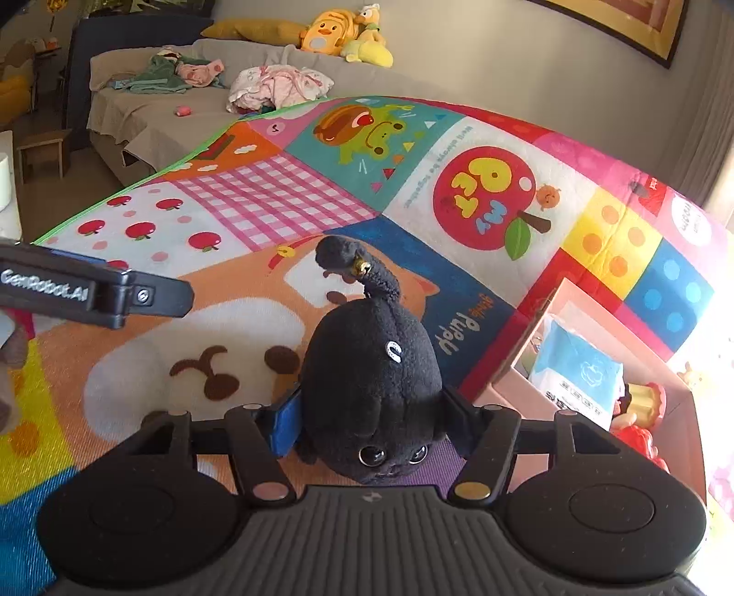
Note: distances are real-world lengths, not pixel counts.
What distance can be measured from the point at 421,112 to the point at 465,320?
31.2 centimetres

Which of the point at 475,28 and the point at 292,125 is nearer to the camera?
the point at 292,125

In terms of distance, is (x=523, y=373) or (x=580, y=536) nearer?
(x=580, y=536)

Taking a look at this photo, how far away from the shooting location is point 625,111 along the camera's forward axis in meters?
0.76

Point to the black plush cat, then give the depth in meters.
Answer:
(372, 367), 0.112 meters

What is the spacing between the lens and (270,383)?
191 millimetres

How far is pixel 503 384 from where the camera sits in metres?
0.16

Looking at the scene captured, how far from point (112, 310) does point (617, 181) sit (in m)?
0.47

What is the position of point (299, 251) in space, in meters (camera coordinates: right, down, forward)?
(-0.065, -0.053, 0.306)

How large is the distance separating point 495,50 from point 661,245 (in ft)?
3.57

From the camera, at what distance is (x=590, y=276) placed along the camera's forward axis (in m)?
0.33

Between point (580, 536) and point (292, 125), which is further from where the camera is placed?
point (292, 125)

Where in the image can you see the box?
(519,362)

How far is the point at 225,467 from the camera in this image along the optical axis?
0.467 ft

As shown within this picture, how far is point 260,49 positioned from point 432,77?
83.7 centimetres

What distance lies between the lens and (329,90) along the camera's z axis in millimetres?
1082

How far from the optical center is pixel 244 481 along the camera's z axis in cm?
5.8

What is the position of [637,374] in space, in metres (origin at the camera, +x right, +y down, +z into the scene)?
(0.267, 0.066, 0.261)

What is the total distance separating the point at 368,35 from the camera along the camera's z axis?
108.9 centimetres
